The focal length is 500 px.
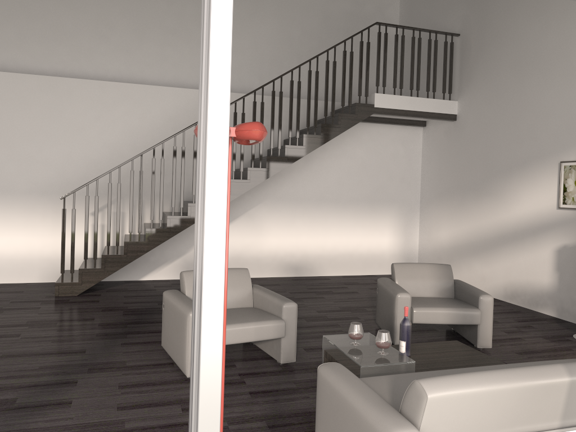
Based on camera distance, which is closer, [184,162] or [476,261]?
[184,162]

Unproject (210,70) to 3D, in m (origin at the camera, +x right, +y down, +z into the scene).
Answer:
(-0.19, -0.31, 1.22)

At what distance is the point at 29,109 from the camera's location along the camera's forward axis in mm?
7149

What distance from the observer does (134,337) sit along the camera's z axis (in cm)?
481

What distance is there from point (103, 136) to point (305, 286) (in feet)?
12.4

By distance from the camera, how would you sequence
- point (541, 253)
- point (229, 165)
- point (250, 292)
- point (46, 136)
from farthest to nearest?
point (46, 136) > point (541, 253) > point (250, 292) > point (229, 165)

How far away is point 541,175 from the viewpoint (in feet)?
21.1

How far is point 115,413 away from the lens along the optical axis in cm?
320

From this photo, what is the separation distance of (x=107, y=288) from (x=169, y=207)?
5.00 feet

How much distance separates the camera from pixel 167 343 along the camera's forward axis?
4.25m

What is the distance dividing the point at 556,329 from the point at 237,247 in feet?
15.2

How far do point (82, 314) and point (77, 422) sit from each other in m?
2.69

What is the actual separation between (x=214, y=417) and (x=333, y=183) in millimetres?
7460

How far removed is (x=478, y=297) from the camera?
4.74 metres

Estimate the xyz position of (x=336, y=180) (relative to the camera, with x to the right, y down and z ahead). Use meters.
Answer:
(0.83, -0.27, 8.60)

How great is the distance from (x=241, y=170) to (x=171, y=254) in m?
1.87

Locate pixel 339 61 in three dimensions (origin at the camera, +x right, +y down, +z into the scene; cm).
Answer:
(100, -263, 965)

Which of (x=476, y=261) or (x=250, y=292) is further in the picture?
(x=476, y=261)

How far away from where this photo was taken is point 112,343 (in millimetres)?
4585

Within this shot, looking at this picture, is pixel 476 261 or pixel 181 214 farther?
pixel 476 261

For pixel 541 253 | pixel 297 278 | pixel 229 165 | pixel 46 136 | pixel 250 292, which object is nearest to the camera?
pixel 229 165

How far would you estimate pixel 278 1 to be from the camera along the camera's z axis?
9.26 meters

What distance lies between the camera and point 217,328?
1.24 m
